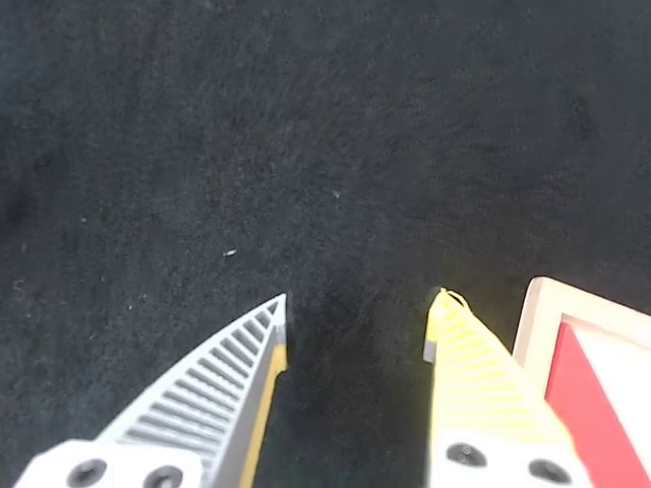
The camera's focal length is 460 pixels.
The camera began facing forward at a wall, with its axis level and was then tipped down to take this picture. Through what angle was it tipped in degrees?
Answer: roughly 74°
